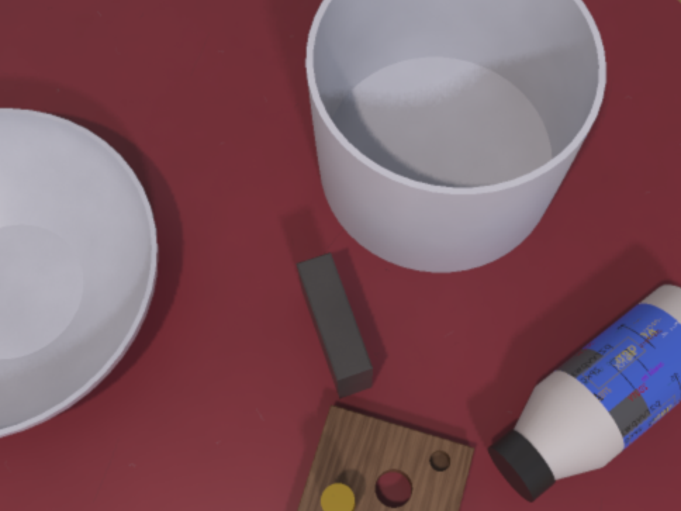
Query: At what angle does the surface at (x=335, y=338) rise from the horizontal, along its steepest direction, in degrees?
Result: 0 degrees
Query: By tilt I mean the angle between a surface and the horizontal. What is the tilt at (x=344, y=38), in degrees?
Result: 89 degrees
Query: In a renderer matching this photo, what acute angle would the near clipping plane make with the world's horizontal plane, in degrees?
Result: 21 degrees
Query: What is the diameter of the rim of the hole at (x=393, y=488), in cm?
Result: 1.7 centimetres
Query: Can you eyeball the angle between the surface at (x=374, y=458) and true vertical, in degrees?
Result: 90 degrees
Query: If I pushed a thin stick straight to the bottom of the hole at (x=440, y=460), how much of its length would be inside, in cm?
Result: 0.9 centimetres
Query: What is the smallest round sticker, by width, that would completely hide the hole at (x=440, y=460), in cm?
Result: 1.0 centimetres
